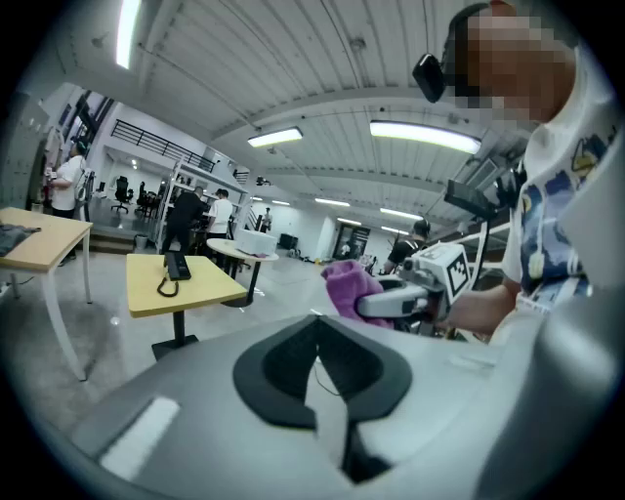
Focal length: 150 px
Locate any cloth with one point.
347,286
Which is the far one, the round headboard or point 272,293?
No round headboard in view, so I can't say.
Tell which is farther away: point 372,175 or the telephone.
point 372,175
